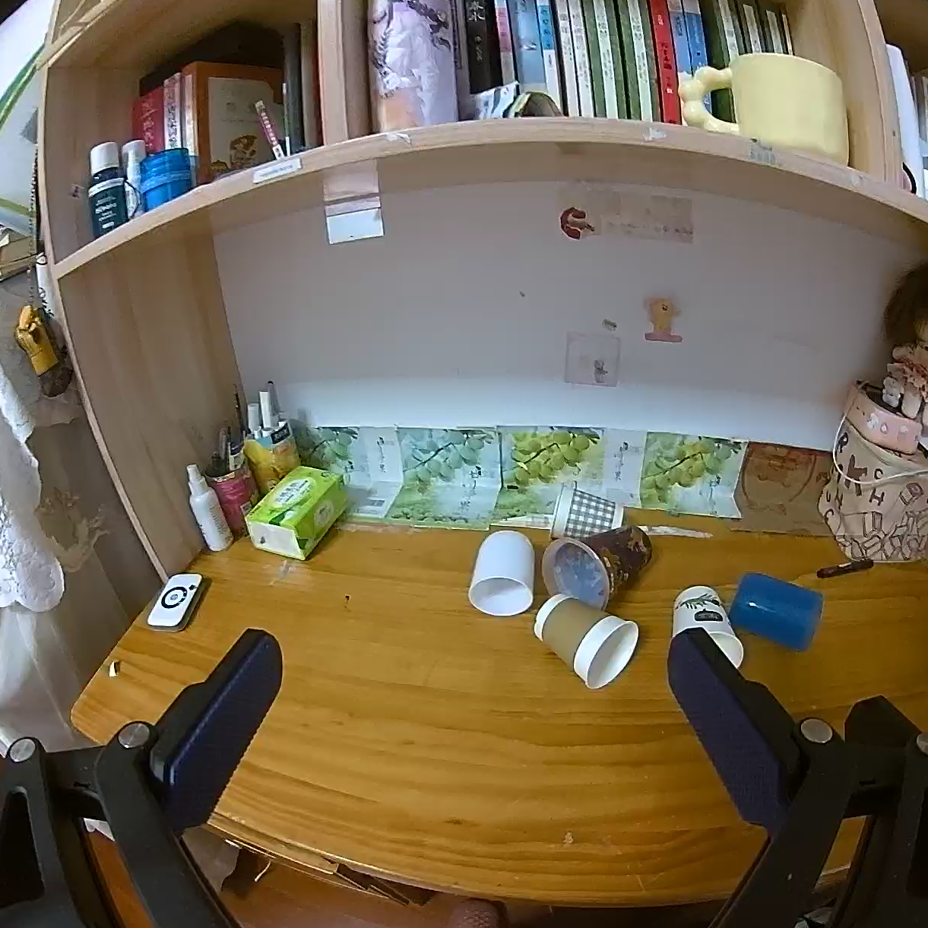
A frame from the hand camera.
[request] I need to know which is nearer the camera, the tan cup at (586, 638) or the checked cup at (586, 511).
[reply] The tan cup is the nearer one.
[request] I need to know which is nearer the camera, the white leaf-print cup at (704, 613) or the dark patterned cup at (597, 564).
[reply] The white leaf-print cup is the nearer one.
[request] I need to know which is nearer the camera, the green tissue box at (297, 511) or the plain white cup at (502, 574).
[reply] The plain white cup is the nearer one.
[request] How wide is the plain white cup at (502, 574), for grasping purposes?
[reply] Maybe 6.5 centimeters.
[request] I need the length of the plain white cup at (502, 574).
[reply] I make the plain white cup at (502, 574) about 9.8 centimeters.
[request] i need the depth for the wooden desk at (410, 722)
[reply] Looks like 39.6 centimeters.
